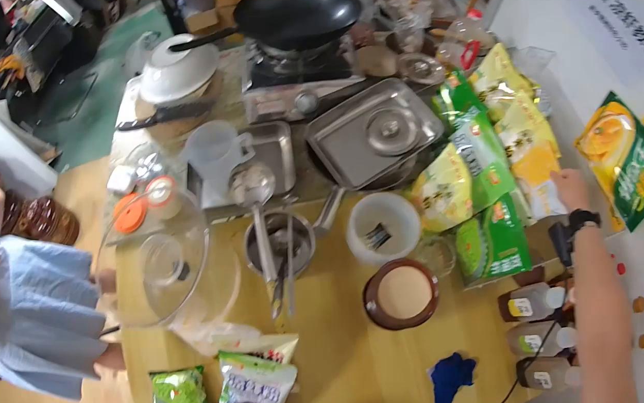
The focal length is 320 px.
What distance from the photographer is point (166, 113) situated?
0.739m

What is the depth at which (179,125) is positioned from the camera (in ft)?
2.504

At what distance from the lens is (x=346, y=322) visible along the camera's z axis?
0.634 metres

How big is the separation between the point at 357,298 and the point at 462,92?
1.744ft

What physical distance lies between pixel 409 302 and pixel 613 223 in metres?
0.507

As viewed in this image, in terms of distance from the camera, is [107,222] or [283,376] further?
[107,222]

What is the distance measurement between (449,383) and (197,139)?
757 millimetres

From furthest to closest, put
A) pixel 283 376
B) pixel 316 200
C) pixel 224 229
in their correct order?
1. pixel 224 229
2. pixel 316 200
3. pixel 283 376

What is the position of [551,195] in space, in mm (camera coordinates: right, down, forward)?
(423, -23, 478)

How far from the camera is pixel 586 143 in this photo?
20.27 inches

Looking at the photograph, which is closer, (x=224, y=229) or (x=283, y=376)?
(x=283, y=376)

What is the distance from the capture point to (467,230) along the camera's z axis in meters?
0.625

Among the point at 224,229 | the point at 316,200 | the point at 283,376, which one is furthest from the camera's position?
the point at 224,229

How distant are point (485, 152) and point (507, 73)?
20.6cm

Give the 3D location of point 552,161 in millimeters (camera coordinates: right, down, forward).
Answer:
(436, -90, 489)

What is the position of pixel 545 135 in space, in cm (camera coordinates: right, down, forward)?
(43.4, -14.5, 50.6)

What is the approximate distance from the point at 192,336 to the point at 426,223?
52.0 cm

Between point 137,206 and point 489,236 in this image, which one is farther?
point 137,206

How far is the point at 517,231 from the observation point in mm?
510

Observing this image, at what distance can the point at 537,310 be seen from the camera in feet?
1.643

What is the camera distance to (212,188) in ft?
2.213

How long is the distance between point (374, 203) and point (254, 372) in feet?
1.314

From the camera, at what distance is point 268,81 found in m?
0.791
